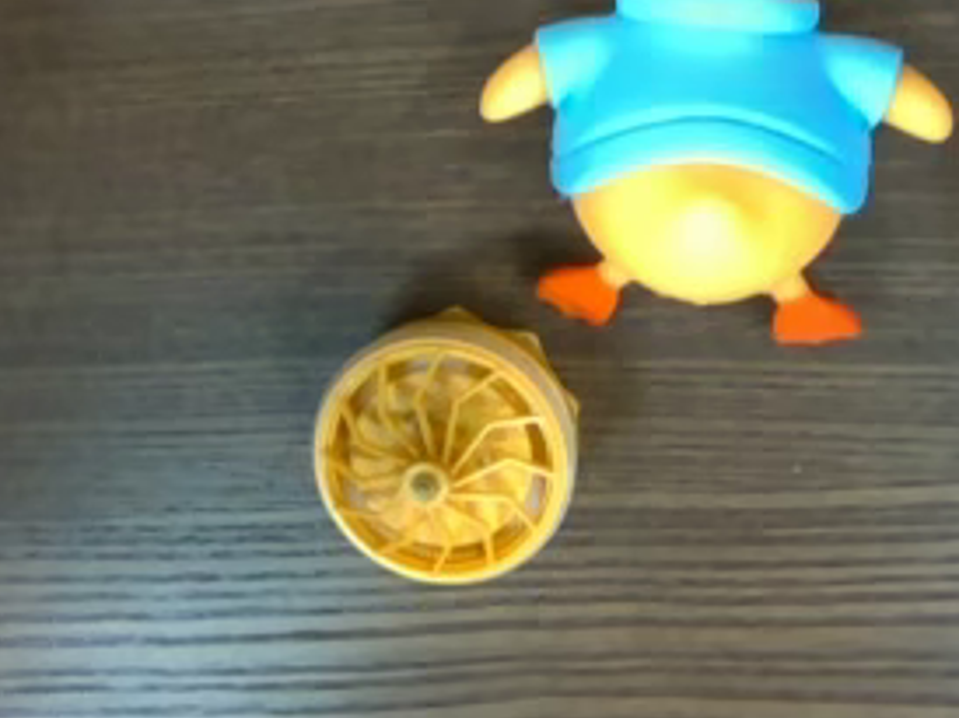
the yellow duck at (x=722, y=106) vs the yellow wheel at (x=449, y=411) nearer ... The yellow duck.
the yellow wheel at (x=449, y=411) grasp width ... 51 mm.
the yellow wheel at (x=449, y=411) to the yellow duck at (x=722, y=106) straight line ... 81 mm.
